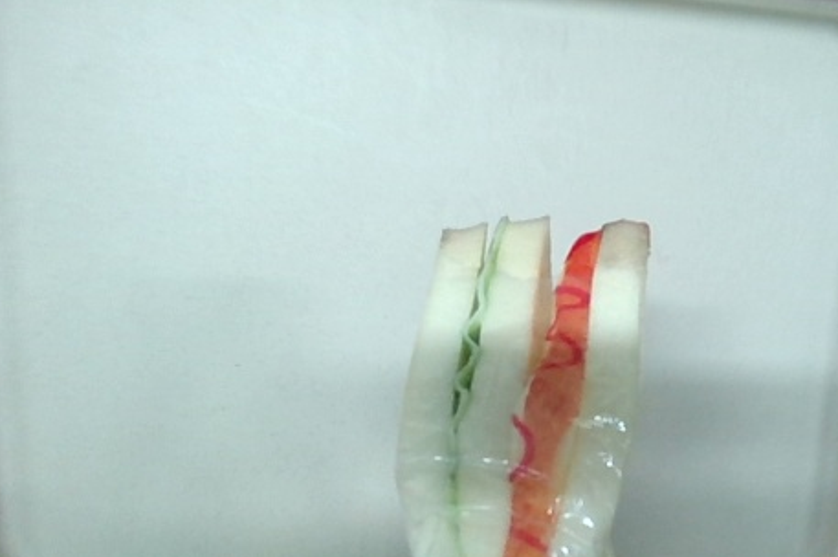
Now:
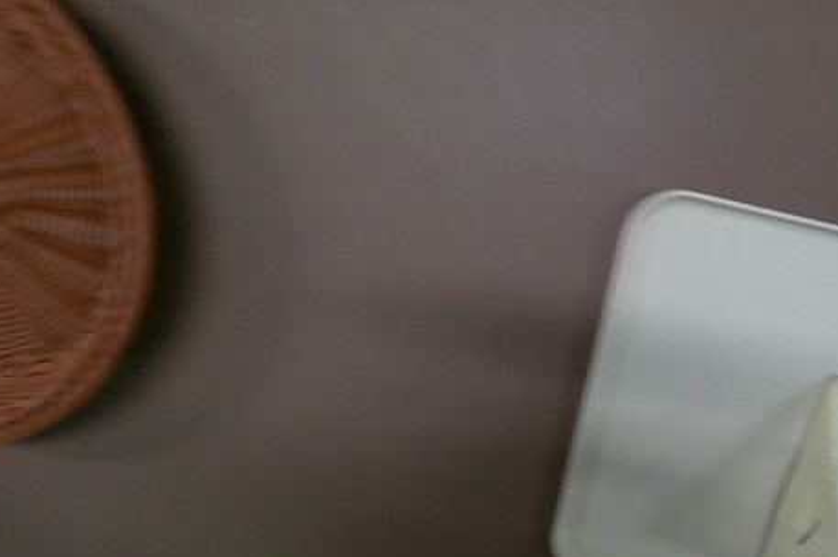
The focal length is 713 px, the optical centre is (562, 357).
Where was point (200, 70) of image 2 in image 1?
out of view
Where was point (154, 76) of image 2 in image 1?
out of view
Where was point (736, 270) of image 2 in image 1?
[159, 55]
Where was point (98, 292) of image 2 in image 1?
out of view
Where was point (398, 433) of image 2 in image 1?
out of view
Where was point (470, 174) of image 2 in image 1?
out of view
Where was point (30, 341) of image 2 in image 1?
out of view
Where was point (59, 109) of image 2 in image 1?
out of view
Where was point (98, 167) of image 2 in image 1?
out of view
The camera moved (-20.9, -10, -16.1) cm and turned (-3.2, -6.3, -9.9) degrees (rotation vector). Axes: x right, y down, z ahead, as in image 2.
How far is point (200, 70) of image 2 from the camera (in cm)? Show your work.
Match in image 1: out of view, so can't triangulate
Estimated depth ~ 41.6 cm
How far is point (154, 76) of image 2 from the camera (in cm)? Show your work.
Match in image 1: out of view, so can't triangulate
Estimated depth ~ 41.7 cm
